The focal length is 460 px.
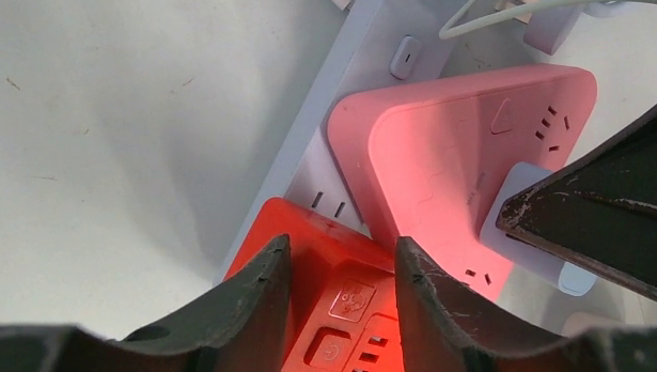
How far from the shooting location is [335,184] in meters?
0.197

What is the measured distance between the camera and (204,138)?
216 millimetres

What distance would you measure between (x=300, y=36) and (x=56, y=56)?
10.5 centimetres

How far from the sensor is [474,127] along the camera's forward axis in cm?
18.6

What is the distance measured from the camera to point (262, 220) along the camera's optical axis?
167mm

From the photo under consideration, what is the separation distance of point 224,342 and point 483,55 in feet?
0.697

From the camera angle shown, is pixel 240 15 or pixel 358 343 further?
pixel 240 15

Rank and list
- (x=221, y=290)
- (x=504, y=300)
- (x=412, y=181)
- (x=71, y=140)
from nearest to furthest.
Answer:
(x=221, y=290) < (x=412, y=181) < (x=71, y=140) < (x=504, y=300)

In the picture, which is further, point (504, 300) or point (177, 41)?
point (504, 300)

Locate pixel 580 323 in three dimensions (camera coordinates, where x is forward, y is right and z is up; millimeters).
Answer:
(268, 152, -83)

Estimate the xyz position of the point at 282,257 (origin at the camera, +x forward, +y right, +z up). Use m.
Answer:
(0.124, -0.012, -0.019)

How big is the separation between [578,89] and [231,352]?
206 mm

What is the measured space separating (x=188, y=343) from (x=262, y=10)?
0.585ft

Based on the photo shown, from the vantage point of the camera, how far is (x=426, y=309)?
85 millimetres

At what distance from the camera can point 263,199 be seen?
21.1 centimetres

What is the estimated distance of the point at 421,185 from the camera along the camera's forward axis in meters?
0.178

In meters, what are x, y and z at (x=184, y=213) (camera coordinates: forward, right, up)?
(0.219, -0.067, -0.013)

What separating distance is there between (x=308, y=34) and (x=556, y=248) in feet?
0.467

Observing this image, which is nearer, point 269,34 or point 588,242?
point 588,242

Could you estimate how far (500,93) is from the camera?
0.189 m

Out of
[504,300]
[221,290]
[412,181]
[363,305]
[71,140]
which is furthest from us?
[504,300]

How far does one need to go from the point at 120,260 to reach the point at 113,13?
110 millimetres

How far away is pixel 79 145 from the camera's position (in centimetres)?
20.6
